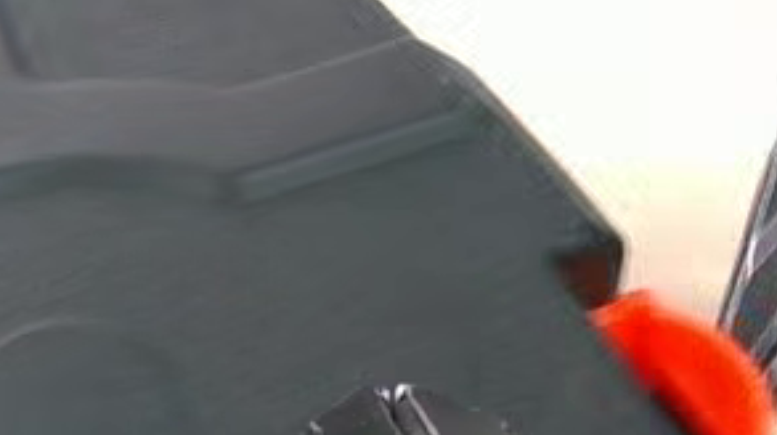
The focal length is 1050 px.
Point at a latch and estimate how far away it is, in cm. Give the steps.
Position in the image: (688, 383)
Endpoints: (671, 415), (749, 357)
Size in pixels = √((749 - 671)² + (415 - 357)²) = 97 px
True size ≈ 1.1 cm
Distance from the camera = focal length · true size / size in pixels = 1050 · 1.1 / 97 = 11.9 cm
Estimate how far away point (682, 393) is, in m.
0.12
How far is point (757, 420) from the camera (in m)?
0.11
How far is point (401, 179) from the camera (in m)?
0.13
